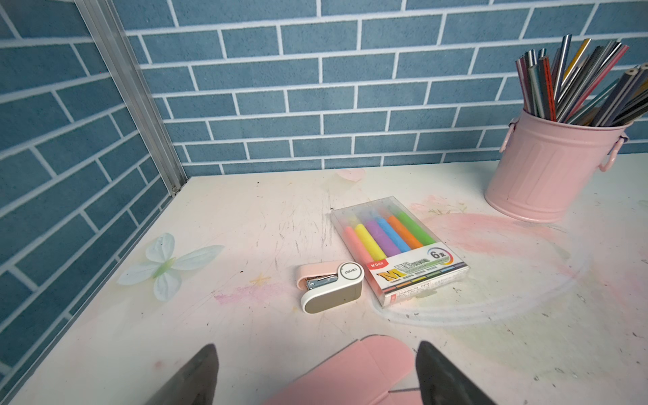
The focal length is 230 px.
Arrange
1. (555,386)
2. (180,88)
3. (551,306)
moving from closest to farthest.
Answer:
(555,386) → (551,306) → (180,88)

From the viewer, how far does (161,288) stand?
25.9 centimetres

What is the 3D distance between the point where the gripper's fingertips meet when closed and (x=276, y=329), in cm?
13.3

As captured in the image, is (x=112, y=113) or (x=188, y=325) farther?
(x=112, y=113)

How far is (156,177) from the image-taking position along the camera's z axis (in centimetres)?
45.3

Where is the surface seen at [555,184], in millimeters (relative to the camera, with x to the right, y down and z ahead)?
(288, -42, 272)

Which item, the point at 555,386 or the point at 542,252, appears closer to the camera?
the point at 555,386

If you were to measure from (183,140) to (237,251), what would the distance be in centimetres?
29.9

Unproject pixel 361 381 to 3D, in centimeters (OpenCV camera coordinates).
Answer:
(3.6, 11.7, 17.8)

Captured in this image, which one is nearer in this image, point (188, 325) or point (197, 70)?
point (188, 325)

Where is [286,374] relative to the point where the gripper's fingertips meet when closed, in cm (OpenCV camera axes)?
(-2.3, 6.6, 9.2)

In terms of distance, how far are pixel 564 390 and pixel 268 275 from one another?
10.44 inches

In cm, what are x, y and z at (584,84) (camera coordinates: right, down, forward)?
(29.5, -14.1, 25.1)

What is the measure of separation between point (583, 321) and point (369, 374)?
0.673ft

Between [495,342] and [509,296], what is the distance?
57 millimetres

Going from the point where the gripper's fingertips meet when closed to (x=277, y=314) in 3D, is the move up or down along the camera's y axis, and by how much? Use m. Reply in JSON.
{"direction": "down", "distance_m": 0.035}

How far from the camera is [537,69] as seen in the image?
0.811 feet

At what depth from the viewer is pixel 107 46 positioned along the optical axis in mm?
346

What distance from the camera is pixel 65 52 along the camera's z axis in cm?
29.8

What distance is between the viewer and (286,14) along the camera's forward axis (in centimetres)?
34.6

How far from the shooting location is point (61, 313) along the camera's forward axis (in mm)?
279

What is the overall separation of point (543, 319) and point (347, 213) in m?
0.217

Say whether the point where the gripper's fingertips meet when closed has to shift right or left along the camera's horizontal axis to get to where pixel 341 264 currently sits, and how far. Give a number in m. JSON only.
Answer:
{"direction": "right", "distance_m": 0.027}

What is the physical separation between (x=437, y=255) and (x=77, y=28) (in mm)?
546

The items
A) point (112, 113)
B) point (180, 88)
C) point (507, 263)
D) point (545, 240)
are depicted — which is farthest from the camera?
point (180, 88)

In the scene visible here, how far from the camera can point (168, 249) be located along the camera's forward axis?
12.03 inches

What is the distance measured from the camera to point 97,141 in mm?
335
